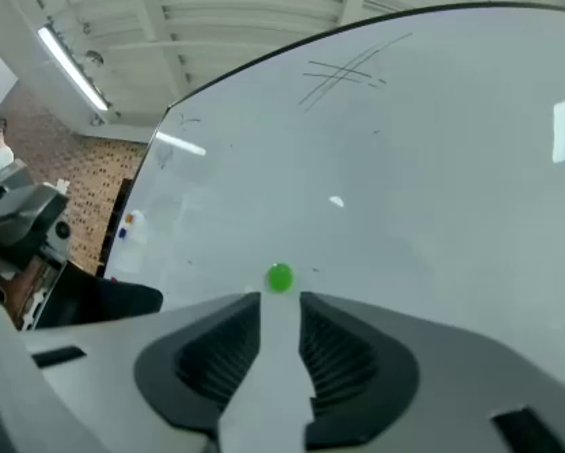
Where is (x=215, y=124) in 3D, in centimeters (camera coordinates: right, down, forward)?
(-15.4, -22.7, 41.4)

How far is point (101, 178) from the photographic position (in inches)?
87.21

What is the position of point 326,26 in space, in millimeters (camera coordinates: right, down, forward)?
(346, -1500, 1097)

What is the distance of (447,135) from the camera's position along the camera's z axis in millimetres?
184

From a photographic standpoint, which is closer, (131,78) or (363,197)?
(363,197)

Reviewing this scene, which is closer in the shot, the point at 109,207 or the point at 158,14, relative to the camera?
the point at 158,14

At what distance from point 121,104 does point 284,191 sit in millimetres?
3350

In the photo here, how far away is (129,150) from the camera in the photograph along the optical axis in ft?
7.573

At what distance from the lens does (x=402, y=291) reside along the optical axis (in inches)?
6.89

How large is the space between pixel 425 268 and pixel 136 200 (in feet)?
2.147

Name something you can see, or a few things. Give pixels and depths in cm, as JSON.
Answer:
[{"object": "large white glossy whiteboard", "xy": [459, 195], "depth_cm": 16.7}, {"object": "small round green magnet", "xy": [279, 279], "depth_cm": 23.8}]

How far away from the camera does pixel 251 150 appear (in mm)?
327

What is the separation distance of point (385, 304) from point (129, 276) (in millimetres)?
512

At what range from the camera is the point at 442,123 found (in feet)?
0.624

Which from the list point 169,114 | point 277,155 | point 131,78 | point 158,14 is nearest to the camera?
point 277,155

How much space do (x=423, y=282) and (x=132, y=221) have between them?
0.627 metres

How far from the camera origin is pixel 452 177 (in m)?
0.174

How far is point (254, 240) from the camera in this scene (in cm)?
27.2
